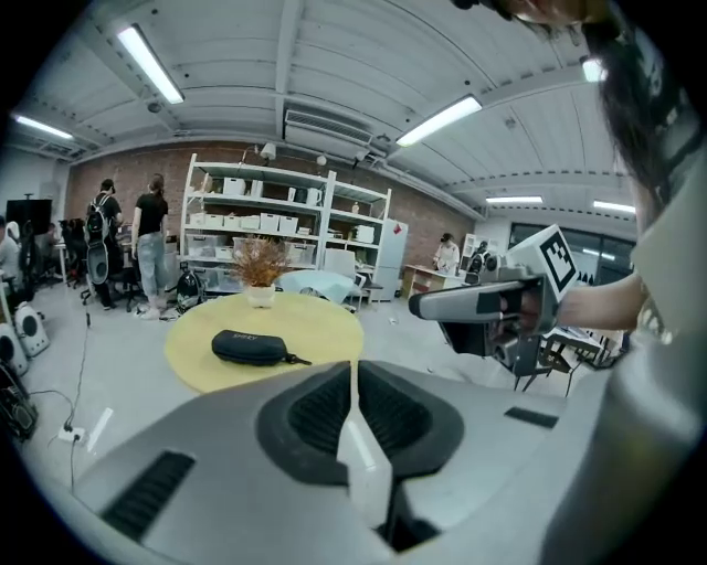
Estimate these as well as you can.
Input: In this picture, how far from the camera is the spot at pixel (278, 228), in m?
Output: 2.08 m.
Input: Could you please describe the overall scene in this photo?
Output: This is a wide fisheye view of an indoor workspace with a brick wall, white storage shelves and bright ceiling lights. A round table is in the middle, with gripper parts in the foreground and someone's arm on the right. Several people are standing or sitting around the room in the background.
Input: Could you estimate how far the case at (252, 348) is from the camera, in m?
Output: 0.28 m.
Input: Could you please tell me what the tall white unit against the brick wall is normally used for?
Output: It is a shelving unit, normally used for storing and organising items.
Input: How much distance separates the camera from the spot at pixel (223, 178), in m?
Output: 1.85 m.
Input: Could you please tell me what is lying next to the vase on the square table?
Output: The table is actually round, and a dark zippered case is lying on it near the vase.
